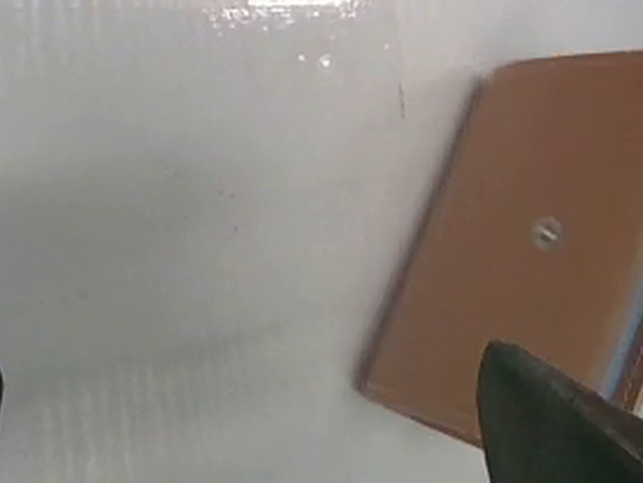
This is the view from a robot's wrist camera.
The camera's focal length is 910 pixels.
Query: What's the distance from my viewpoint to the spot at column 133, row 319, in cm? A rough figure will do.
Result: 22 cm.
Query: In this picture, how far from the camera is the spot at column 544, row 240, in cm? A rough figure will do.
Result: 23 cm.
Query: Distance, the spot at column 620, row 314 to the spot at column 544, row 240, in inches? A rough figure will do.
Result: 1 in.
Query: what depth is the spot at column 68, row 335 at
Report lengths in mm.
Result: 214 mm.
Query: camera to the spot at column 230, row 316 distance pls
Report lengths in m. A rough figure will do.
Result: 0.24 m.
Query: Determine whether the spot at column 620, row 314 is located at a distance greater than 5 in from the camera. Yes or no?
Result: Yes.
